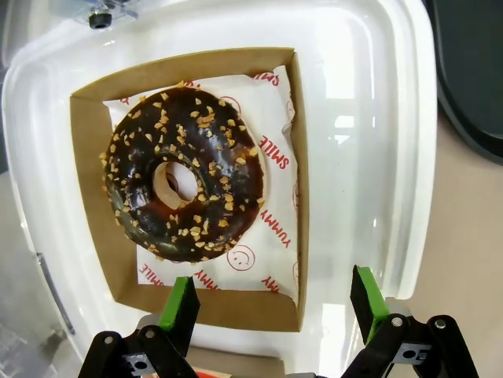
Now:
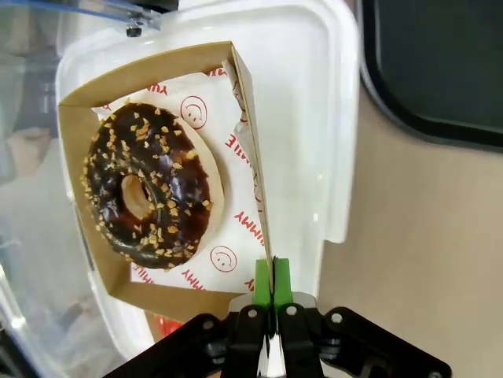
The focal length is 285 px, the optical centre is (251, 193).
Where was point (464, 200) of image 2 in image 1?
out of view
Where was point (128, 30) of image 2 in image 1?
[91, 17]
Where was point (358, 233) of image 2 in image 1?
hidden
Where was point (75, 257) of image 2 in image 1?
[49, 319]
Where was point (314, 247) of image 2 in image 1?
hidden
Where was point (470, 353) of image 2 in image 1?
out of view
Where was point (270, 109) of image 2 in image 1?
[310, 129]
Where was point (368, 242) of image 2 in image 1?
[426, 287]
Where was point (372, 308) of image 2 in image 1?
hidden
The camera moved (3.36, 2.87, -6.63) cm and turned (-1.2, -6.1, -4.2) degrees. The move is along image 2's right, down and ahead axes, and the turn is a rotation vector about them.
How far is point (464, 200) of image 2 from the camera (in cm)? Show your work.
Same point in image 1: out of view, so can't triangulate
Estimated depth ≈ 17.4 cm
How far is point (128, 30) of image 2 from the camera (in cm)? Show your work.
Same point in image 1: (91, 17)
Lens distortion: too large to triangulate
Estimated depth ≈ 17.3 cm
